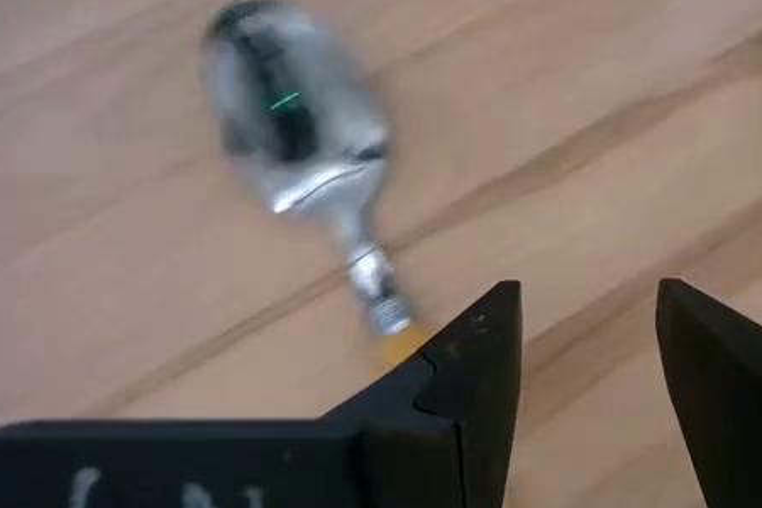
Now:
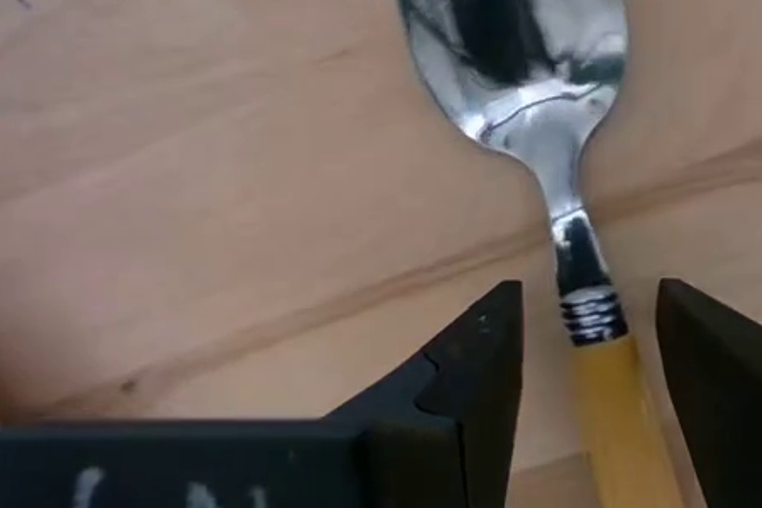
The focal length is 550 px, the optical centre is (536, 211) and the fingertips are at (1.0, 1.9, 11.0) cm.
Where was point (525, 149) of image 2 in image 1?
[325, 215]
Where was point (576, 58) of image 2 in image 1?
[351, 150]
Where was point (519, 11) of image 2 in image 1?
[312, 119]
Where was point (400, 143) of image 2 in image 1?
[221, 233]
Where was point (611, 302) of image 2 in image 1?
[395, 308]
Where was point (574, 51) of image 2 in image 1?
[350, 146]
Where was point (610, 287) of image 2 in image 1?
[397, 297]
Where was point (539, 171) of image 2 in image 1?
[336, 229]
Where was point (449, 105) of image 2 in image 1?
[262, 194]
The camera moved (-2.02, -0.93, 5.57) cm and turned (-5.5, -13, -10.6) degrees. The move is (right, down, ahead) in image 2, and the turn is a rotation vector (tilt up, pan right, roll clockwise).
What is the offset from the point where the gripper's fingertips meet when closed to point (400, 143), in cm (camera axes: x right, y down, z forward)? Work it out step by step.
Match in image 1: (221, 233)
Lens distortion: small, but the shift is too small to rely on once the turn is undone
Depth ~ 11.4 cm
Right of the camera = (x - centre x) * depth / focal length = (400 - 536) * 11.4 / 550 = -2.8 cm
Down from the camera = (y - centre y) * depth / focal length = (143 - 211) * 11.4 / 550 = -1.4 cm
Offset = (right, down, depth) - fingertips = (-2.8, -1.4, 11.4) - (1.0, 1.9, 11.0) = (-3.8, -3.3, 0.4) cm
Between the fingers? no
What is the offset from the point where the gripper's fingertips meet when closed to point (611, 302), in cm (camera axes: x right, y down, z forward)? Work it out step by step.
Match in image 1: (395, 308)
Lens distortion: small
Corrected for the turn = (395, 308) rotated by (5.5, 13, 10.6) degrees = (513, 237)
Disparity in x = 513 - 611 = -98 px
Pixels from centre = 513 - 536 = -23 px
Depth = (focal length * move right - pixels from centre * move ahead) / disparity = (550 * (-2.02) - (-23) * 5.57) / (-98) = (-1111 - (-128.11)) / (-98) = -982.89 / (-98) = 10.0 cm
Right of the camera = (x - centre x) * depth / focal length = (611 - 536) * 10.0 / 550 = 1.4 cm
Down from the camera = (y - centre y) * depth / focal length = (302 - 211) * 10.0 / 550 = 1.7 cm
Offset = (right, down, depth) - fingertips = (1.4, 1.7, 10.0) - (1.0, 1.9, 11.0) = (0.4, -0.2, -1.0) cm
Between the fingers? yes
